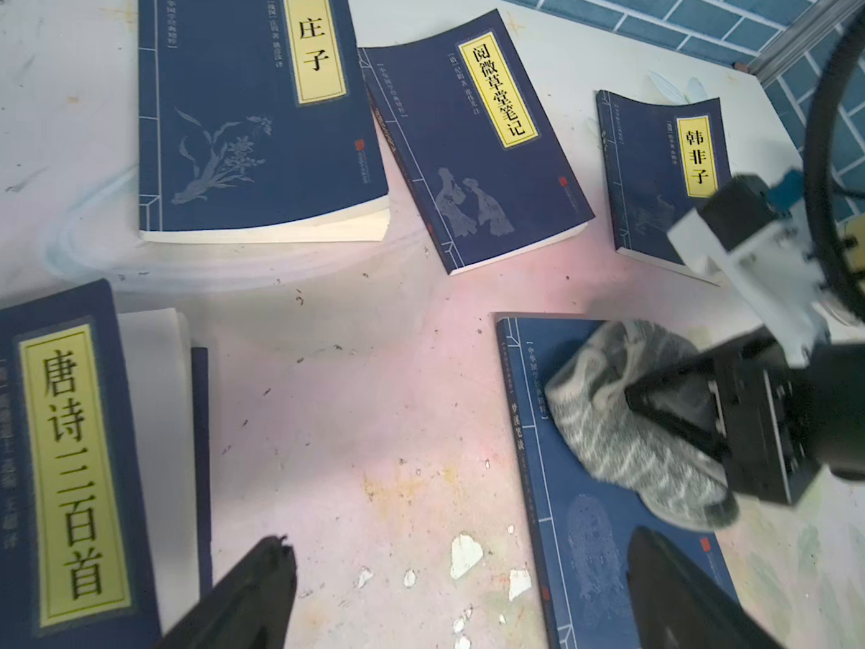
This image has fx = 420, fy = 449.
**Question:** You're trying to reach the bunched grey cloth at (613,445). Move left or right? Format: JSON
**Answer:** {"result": "right"}

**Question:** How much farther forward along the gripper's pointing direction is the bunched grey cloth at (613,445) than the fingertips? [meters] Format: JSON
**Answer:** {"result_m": 0.128}

